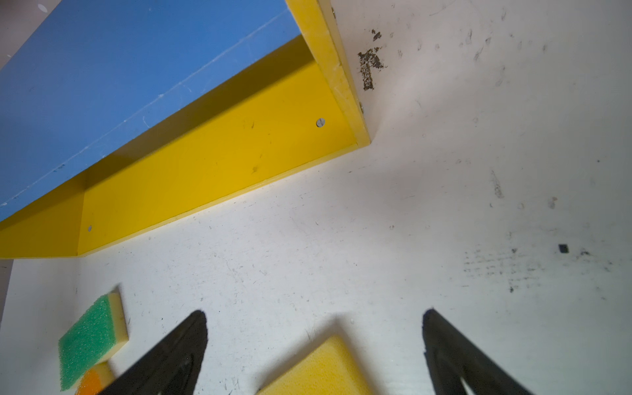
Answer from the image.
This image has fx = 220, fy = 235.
Question: left or right for the yellow sponge @ (328,372)
[A] right [B] left
Answer: A

Question: Distance and direction, both horizontal and vertical, from the gripper's aim to the green-topped sponge @ (95,338)?
[A] 291 millimetres left and 207 millimetres down [B] 291 millimetres left and 207 millimetres up [C] 291 millimetres right and 207 millimetres up [D] 291 millimetres right and 207 millimetres down
Answer: A

Question: I want to know the distance between the gripper fingertips and the orange sponge @ (97,379).
[A] 1707 millimetres [B] 379 millimetres [C] 804 millimetres
Answer: B

Question: how far do the fingers have to go forward to get to the yellow sponge @ (328,372)
[A] 33 millimetres [B] 52 millimetres
Answer: A

Question: What's the along-axis gap between the gripper tips and the green-topped sponge @ (95,338)?
[A] 27 millimetres [B] 45 millimetres [C] 125 millimetres [D] 75 millimetres
Answer: C

